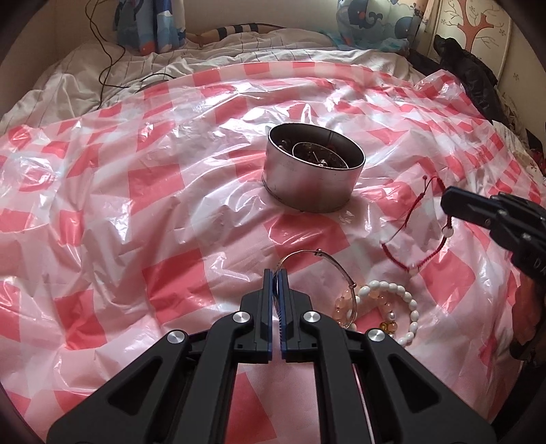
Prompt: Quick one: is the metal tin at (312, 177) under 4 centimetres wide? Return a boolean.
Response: False

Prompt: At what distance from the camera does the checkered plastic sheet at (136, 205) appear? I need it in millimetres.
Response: 160 millimetres.

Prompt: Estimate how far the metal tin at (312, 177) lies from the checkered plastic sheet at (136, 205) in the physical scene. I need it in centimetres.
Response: 15.5 centimetres.

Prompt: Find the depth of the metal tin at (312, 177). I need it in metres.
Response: 0.166 metres.

